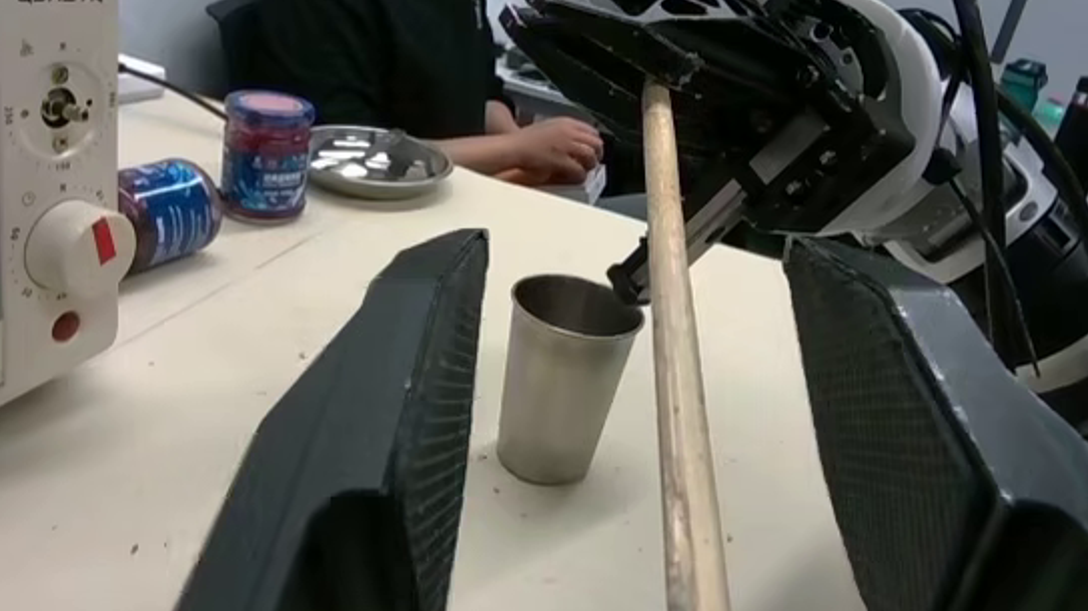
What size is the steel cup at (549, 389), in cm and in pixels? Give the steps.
Actual size: about 9.7 cm
Opposite edges: (520, 477), (586, 280)
Size in the image = sqrt((586 - 520)^2 + (477 - 280)^2) = 208 px
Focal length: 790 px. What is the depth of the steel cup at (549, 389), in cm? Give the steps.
Depth = focal length * actual size / size in the image = 790 * 9.7 / 208 = 36.8 cm
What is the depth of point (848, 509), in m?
0.081
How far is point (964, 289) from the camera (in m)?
0.284
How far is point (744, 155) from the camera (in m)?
0.197
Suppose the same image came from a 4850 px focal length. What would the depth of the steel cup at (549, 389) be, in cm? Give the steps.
Depth = focal length * actual size / size in the image = 4850 * 9.7 / 208 = 226.2 cm
